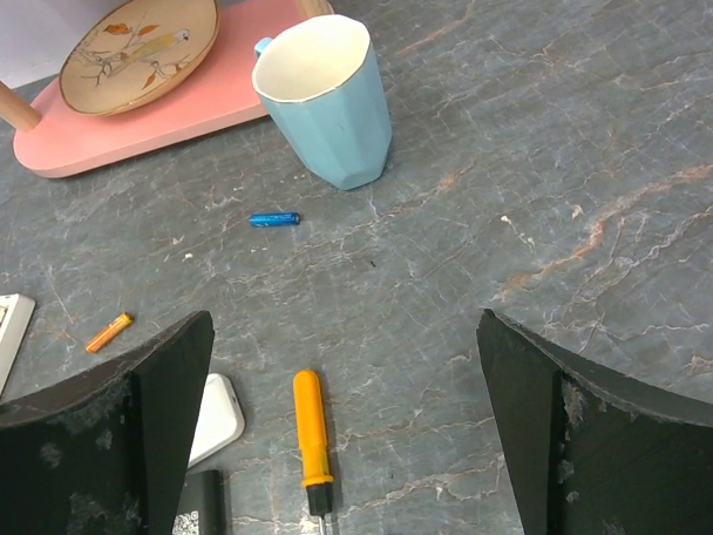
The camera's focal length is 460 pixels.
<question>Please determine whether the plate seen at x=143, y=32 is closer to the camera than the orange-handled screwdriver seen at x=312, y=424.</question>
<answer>No.</answer>
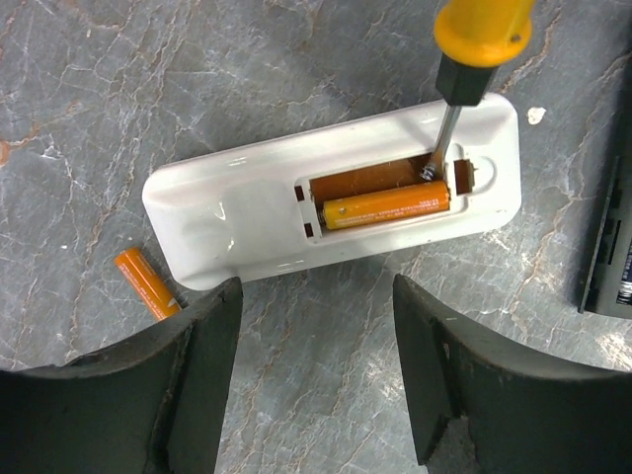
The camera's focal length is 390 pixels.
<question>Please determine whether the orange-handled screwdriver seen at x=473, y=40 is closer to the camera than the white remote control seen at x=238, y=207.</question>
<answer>Yes.</answer>
